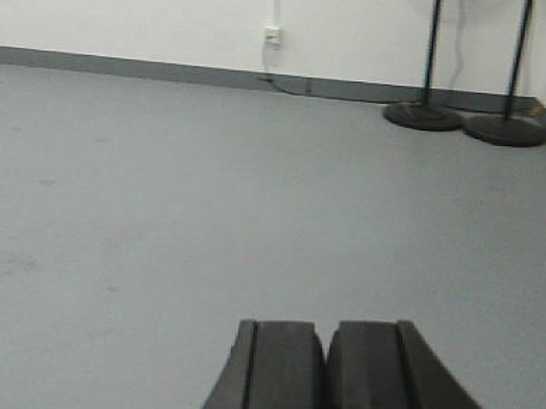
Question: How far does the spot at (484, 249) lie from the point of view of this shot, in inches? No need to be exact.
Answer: 84 inches

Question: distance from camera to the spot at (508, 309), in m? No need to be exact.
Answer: 1.82 metres

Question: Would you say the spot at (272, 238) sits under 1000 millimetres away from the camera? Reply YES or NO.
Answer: NO

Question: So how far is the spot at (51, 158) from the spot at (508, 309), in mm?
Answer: 1696 millimetres

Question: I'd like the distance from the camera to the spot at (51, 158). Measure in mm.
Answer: 2621 millimetres

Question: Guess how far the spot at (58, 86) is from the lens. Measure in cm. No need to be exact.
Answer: 347 centimetres

